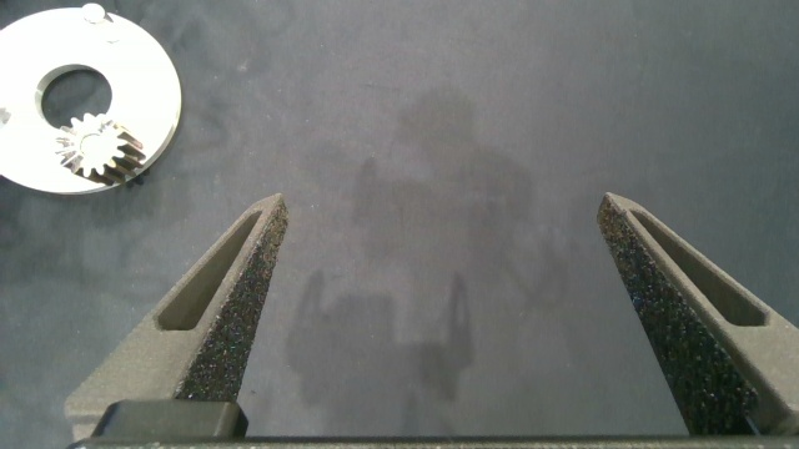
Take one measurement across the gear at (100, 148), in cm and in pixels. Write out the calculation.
Real size ≈ 3.9 cm
Edge pixels: (83, 176), (116, 123)
Size in the image = √((116 - 83)² + (176 - 123)²) = 62 px
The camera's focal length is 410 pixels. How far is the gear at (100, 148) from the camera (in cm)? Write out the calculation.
Distance from the camera = focal length × real size / size in the image = 410 × 3.9 / 62 = 25.8 cm
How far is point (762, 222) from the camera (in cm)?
34.0
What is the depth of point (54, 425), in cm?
25.7
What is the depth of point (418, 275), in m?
0.299
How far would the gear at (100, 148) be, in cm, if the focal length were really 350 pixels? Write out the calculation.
Distance from the camera = focal length × real size / size in the image = 350 × 3.9 / 62 = 22.0 cm
